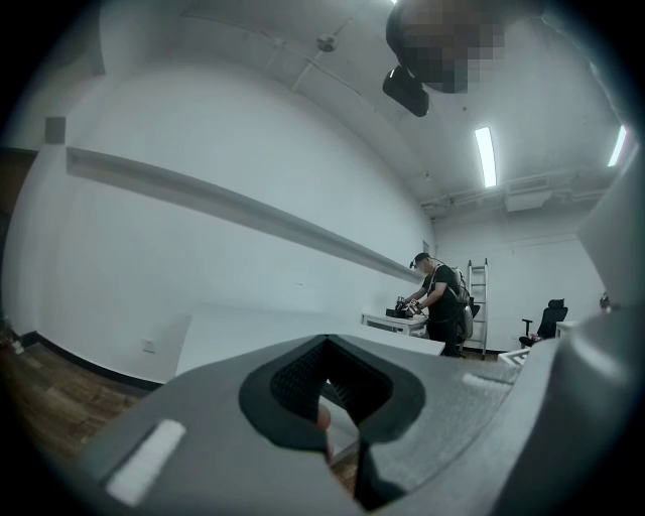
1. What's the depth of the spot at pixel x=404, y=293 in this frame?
~230 cm.
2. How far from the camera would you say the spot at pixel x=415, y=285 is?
~260 cm.
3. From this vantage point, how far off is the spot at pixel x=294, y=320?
~85 cm.
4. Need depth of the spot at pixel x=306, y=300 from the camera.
~125 cm.
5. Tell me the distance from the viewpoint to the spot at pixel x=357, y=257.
~167 cm.
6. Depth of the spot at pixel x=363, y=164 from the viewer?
~173 cm.
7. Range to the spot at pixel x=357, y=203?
~156 cm.
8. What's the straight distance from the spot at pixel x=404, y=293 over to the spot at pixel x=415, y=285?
~52 cm.
